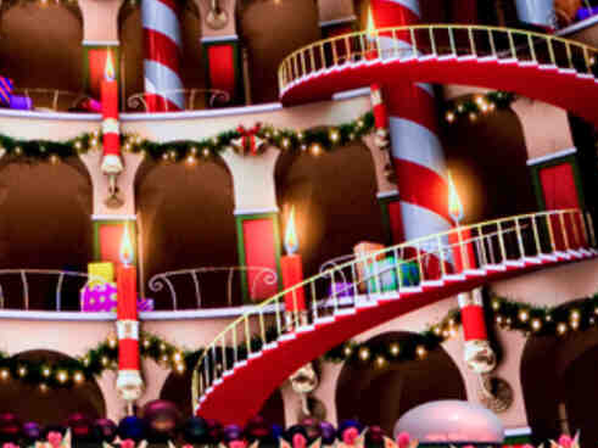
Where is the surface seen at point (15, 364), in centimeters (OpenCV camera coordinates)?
(-405, 202, 1545)

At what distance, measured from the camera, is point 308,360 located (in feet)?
48.9

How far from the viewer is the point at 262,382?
584 inches

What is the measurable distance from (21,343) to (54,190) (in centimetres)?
371

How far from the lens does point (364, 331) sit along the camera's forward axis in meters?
15.2

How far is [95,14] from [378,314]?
28.9 feet

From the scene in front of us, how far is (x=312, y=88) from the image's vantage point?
16.9 m

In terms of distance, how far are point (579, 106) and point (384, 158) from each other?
3151 mm

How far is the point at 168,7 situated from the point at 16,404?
7.31m

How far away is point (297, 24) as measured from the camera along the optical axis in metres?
20.8

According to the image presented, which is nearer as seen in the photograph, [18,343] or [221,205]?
[18,343]

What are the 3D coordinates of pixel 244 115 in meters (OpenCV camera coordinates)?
(-0.89, -1.73, 17.70)

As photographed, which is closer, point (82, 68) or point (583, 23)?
point (583, 23)

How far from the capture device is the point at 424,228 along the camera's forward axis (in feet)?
51.5

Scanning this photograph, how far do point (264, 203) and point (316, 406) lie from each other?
3.38 m

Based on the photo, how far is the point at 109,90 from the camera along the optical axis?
17.0 meters

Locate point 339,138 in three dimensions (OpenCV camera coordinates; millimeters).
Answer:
(597, -1326, 17403)

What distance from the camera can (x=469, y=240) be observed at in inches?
585

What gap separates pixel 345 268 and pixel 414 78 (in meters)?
3.73

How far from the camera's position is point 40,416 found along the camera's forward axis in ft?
60.7
